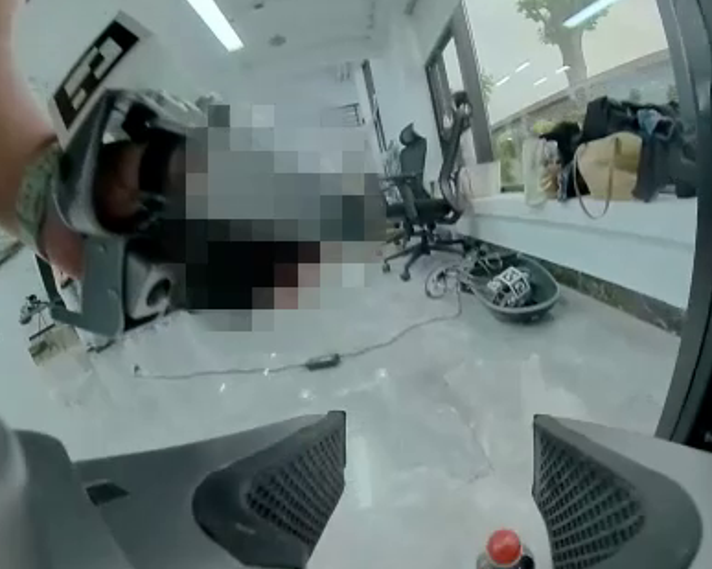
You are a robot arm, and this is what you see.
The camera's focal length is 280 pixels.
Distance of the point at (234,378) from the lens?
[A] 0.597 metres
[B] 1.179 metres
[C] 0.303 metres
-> B
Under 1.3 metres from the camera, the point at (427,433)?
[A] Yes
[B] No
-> A
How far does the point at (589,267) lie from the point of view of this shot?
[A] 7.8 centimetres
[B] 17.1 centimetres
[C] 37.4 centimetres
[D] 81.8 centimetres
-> D
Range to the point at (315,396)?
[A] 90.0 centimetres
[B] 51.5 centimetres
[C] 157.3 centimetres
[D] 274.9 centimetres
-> A
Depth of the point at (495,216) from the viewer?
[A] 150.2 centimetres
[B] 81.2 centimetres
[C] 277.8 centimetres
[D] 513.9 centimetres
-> A
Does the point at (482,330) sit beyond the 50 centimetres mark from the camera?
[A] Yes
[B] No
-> A
